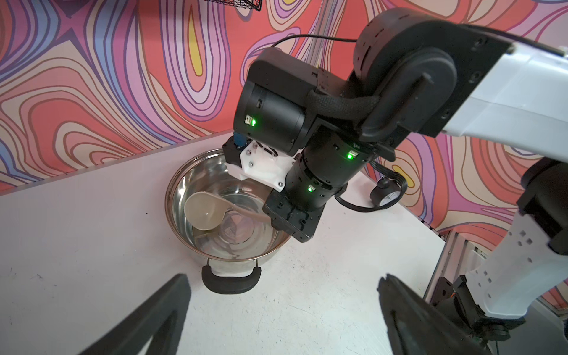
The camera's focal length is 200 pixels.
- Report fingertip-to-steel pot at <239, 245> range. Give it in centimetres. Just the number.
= 37.5
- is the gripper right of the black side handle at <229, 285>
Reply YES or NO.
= YES.
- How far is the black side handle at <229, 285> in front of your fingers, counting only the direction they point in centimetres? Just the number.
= 12.1
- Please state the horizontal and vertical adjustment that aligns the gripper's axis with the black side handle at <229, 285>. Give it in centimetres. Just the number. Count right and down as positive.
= -7.8, 17.0
